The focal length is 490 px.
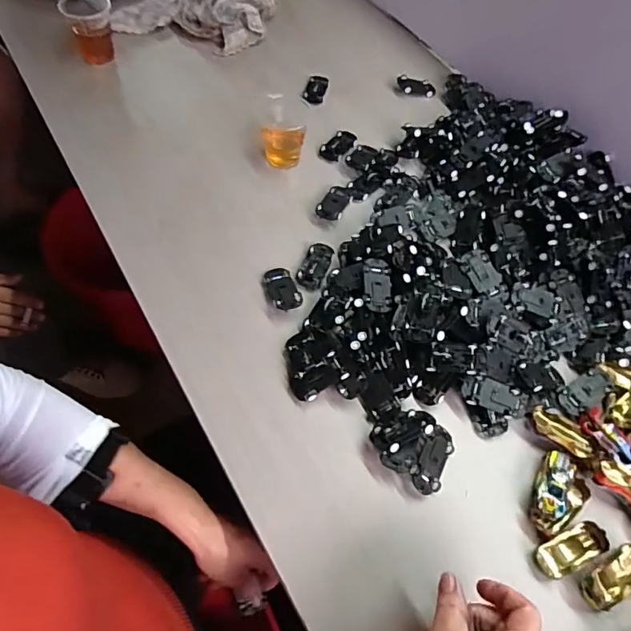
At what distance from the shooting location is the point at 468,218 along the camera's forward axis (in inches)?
23.66

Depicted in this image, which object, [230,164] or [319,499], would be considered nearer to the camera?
[319,499]

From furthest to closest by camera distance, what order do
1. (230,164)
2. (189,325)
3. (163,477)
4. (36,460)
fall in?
(230,164)
(189,325)
(163,477)
(36,460)

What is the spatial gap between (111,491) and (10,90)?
1.179 m

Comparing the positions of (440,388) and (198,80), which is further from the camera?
(198,80)

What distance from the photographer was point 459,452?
0.477 m

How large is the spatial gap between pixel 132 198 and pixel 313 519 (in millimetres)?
427

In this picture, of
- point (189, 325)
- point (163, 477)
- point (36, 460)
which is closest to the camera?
point (36, 460)

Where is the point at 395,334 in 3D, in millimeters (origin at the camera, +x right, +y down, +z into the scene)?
(81, 19, 496)

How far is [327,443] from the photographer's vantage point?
0.469 meters

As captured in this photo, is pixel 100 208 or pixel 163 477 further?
pixel 100 208

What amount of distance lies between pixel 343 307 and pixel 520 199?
0.873 ft

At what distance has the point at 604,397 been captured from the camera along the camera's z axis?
1.641 feet

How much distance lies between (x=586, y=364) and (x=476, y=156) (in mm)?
286

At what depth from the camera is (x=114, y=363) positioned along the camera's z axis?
1.140 m

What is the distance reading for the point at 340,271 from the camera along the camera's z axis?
550 mm

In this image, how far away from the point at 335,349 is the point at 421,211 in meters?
0.237

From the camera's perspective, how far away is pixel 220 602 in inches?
21.73

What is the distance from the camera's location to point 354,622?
0.394 metres

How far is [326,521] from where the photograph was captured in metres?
0.434

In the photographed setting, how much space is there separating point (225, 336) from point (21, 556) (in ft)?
0.963

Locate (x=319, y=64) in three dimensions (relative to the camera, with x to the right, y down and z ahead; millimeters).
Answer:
(7, -398, 778)

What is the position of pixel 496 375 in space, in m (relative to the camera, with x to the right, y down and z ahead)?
(0.182, 0.061, 0.495)
